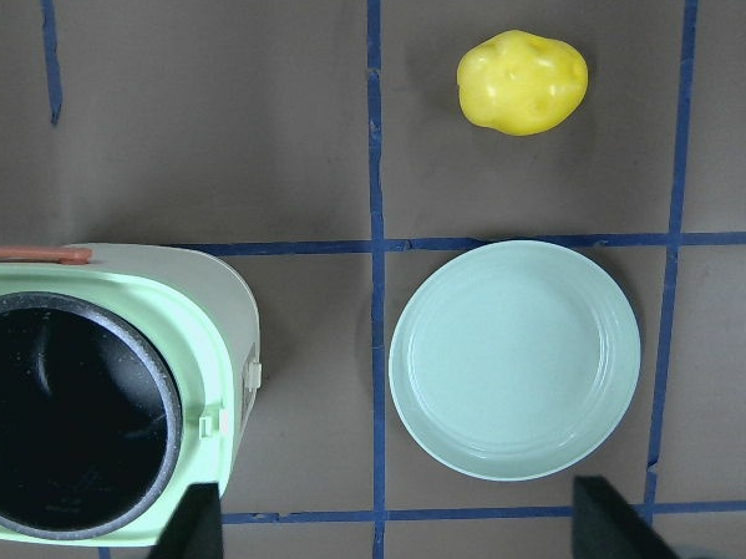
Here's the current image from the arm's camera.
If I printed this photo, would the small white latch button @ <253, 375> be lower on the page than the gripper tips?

no

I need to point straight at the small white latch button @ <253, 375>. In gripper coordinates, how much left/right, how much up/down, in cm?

left by 7.9, down by 2.6

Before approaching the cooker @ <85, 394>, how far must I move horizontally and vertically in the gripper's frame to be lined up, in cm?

left by 20.8, down by 4.8

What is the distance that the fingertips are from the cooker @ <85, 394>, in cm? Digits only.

33.7

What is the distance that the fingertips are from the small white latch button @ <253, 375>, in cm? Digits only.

24.5

